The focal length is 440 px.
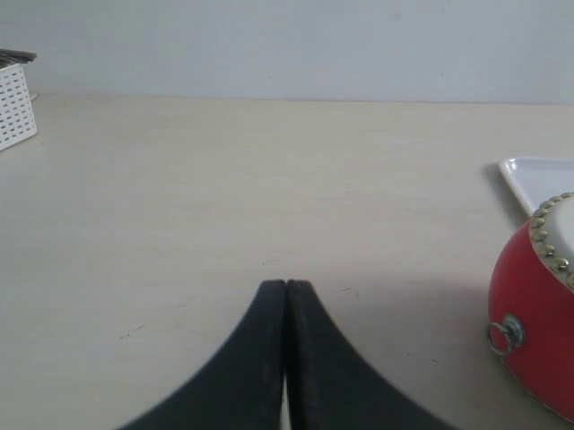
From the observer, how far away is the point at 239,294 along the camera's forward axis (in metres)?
0.352

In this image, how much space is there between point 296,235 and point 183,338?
0.465 ft

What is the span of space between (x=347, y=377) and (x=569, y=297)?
21.3 cm

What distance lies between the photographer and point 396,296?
1.163 feet

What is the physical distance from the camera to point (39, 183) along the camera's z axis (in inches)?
18.68

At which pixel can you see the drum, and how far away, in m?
(534, 331), 0.251 m

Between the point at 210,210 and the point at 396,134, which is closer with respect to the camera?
the point at 210,210

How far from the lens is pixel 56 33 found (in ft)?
2.025

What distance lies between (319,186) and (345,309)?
0.558 ft

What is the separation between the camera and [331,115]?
0.631m

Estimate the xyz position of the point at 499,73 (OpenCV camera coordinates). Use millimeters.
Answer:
(311, -177, 649)

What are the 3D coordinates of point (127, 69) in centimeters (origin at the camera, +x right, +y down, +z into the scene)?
(-23.0, -18.4, 64.9)

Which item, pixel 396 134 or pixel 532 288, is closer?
pixel 532 288

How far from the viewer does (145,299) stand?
0.346 m

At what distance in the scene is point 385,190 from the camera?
1.564 feet

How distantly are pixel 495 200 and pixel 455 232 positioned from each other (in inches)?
3.18

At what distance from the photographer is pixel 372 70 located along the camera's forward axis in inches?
25.48

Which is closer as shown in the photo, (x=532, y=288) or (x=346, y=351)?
(x=346, y=351)
